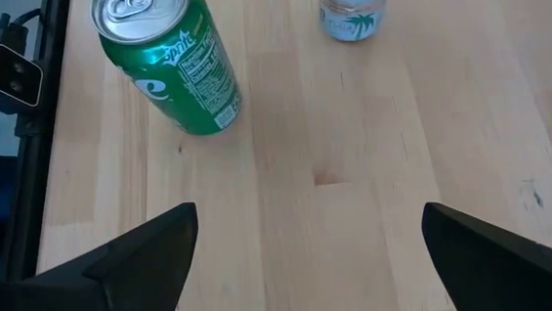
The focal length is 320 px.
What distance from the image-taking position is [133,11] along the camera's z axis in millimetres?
167

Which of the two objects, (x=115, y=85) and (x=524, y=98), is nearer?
(x=524, y=98)

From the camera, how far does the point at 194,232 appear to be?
0.100 meters

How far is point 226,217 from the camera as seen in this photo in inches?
10.02

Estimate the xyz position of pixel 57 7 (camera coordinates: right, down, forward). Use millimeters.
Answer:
(-234, -158, 343)

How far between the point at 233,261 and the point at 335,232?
0.082 metres

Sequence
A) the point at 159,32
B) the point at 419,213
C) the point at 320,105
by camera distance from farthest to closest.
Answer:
the point at 320,105 > the point at 419,213 > the point at 159,32

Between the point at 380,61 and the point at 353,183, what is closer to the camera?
the point at 353,183

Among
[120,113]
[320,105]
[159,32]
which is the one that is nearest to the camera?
[159,32]

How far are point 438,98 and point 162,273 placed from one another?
0.844 feet

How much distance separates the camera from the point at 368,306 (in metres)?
0.221

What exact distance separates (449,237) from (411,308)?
15.8 cm

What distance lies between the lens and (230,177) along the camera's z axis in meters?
0.264

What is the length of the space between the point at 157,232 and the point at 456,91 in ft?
0.876

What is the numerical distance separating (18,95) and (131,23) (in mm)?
184

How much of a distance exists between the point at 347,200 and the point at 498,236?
171 mm

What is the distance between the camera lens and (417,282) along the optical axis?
0.222 meters

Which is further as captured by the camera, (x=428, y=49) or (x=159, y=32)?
(x=428, y=49)

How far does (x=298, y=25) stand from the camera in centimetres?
29.9

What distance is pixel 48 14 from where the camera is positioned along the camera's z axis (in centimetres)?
34.2

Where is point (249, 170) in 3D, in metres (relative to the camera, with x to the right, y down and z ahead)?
(-0.022, 0.013, 0.263)

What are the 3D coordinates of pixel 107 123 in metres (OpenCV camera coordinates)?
(-0.156, -0.029, 0.296)

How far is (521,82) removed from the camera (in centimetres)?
25.6
